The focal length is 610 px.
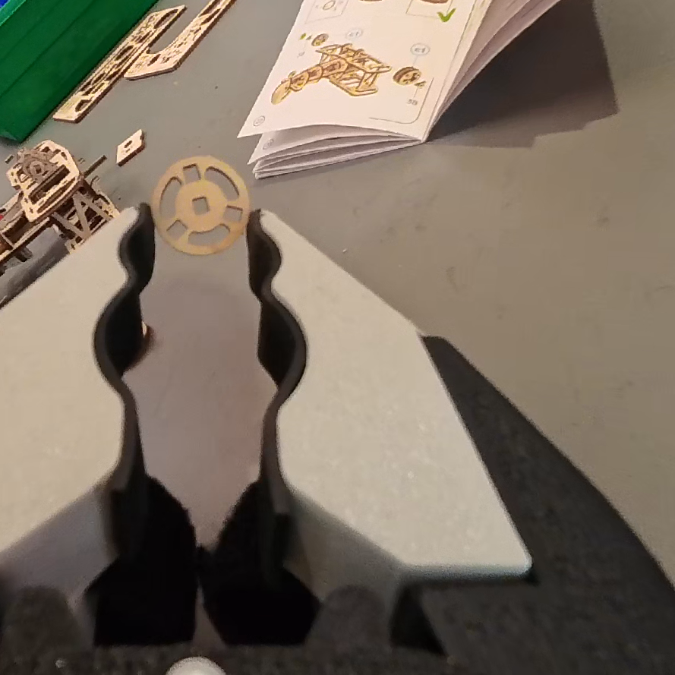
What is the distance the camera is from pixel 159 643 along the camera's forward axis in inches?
6.83

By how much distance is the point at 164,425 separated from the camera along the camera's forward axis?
22.8 cm

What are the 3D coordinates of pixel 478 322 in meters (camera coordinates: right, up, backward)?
(0.037, 0.006, -0.189)

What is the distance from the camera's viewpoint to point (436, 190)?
231 mm

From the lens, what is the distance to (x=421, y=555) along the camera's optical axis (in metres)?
0.070

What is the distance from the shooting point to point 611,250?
0.183 m

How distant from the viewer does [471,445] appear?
8.4cm

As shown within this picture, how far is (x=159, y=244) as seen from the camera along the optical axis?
1.028 ft

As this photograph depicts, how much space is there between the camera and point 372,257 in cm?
22.7

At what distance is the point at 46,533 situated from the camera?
63 millimetres
